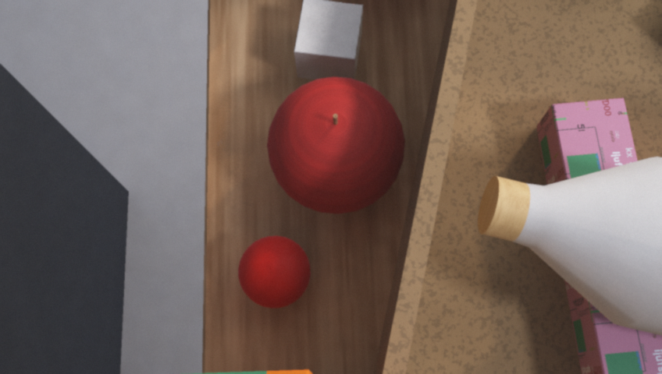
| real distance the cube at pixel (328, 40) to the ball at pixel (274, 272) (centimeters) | 15.0 |
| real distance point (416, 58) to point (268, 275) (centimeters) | 18.5 |
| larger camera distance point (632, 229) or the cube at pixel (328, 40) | cube at pixel (328, 40) |
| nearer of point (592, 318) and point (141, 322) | point (592, 318) |
